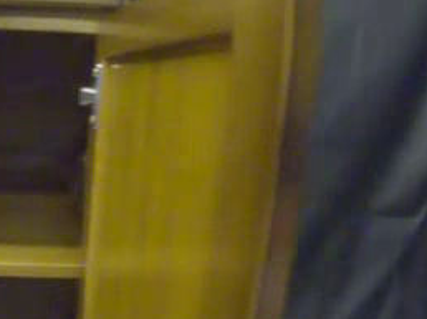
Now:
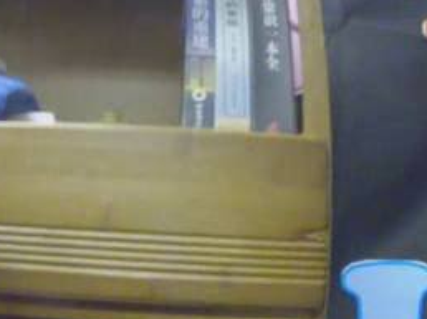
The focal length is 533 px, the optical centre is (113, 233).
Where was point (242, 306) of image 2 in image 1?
[36, 7]
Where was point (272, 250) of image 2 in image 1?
out of view
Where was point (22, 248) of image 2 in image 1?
out of view
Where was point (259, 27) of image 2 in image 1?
out of view
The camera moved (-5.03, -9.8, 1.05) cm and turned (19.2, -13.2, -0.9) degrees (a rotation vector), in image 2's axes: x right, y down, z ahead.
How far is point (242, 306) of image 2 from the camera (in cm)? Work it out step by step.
Same point in image 1: (36, 7)
Lens distortion: too large to triangulate
Depth by eye ≈ 31.4 cm
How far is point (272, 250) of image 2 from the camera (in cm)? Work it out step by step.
Same point in image 1: out of view, so can't triangulate
Depth by eye ≈ 31.3 cm
